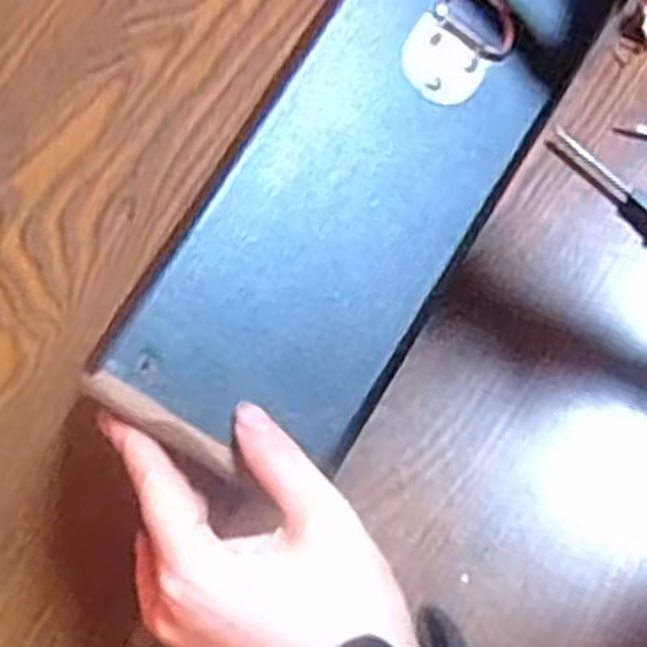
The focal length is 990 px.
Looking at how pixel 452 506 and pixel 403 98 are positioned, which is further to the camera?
pixel 452 506

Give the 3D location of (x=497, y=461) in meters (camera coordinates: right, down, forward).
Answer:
(0.094, 0.075, 0.530)

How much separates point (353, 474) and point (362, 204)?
0.21 meters

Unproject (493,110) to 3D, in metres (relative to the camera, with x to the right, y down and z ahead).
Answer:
(0.063, -0.078, 0.372)

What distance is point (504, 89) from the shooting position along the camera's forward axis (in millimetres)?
373

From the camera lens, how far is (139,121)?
59.8 cm

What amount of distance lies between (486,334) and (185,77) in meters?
0.24

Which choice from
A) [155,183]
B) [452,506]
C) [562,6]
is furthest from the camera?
[155,183]

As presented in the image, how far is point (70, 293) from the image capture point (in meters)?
0.57

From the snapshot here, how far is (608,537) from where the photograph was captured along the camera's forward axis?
513mm

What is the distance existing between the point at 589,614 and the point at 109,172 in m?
0.36

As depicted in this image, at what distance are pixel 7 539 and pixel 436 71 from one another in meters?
0.34

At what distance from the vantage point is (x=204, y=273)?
1.114 ft

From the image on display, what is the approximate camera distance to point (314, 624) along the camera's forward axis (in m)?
0.29

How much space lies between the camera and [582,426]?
531 mm

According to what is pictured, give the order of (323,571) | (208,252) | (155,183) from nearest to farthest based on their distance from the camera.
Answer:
1. (323,571)
2. (208,252)
3. (155,183)

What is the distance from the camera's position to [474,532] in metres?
0.52

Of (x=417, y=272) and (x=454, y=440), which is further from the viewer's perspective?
(x=454, y=440)

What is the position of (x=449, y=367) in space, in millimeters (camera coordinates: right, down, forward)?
(69, 25, 537)

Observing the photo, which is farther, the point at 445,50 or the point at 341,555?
the point at 445,50

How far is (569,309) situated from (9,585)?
34.0cm

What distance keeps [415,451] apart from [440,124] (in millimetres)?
218

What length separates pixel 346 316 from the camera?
351 millimetres
